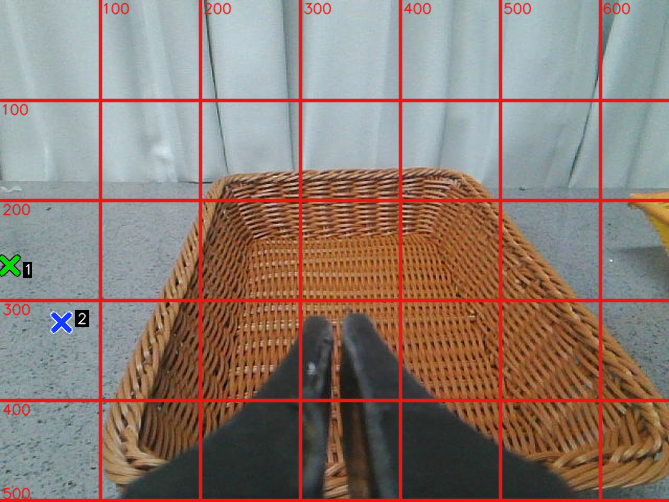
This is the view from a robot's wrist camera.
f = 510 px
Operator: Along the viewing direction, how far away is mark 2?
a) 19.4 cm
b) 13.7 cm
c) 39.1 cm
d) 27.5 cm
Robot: c
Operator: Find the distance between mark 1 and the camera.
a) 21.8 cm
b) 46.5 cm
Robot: b
